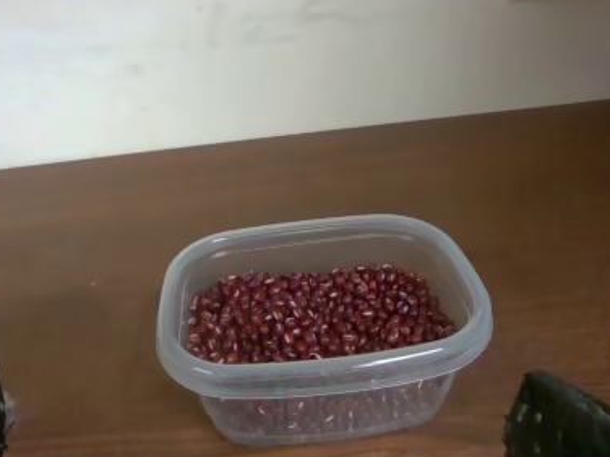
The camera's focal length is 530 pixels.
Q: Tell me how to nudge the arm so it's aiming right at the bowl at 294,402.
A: right: 1.4 centimeters / down: 11.5 centimeters
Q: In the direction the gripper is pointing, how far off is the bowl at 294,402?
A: 11.0 centimeters
